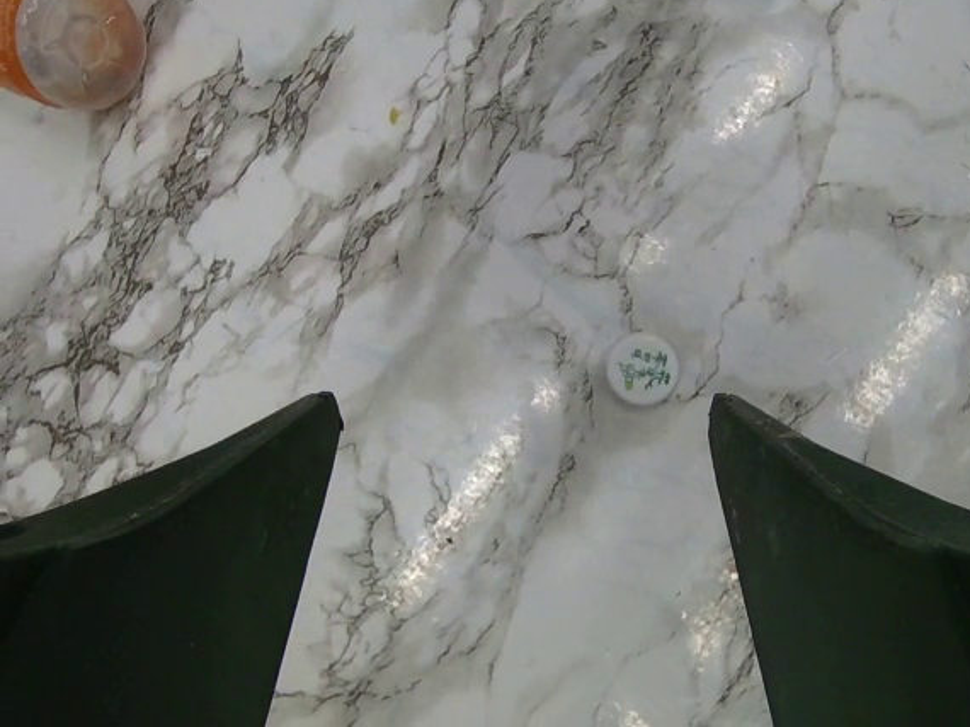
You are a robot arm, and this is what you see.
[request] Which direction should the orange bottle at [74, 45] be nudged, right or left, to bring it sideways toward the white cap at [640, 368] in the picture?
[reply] right
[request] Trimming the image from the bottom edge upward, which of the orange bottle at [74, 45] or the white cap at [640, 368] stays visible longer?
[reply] the orange bottle
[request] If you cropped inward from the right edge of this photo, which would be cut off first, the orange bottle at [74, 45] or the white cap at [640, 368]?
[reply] the white cap
